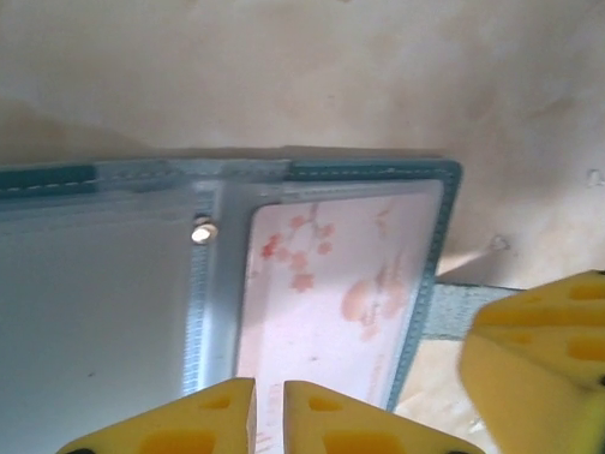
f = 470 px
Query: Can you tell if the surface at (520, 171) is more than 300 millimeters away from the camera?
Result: no
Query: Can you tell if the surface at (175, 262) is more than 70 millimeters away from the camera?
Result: yes
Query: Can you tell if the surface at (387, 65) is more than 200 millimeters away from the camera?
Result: no
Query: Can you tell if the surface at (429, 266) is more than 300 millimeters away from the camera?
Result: no
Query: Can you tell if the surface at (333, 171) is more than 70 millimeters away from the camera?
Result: yes
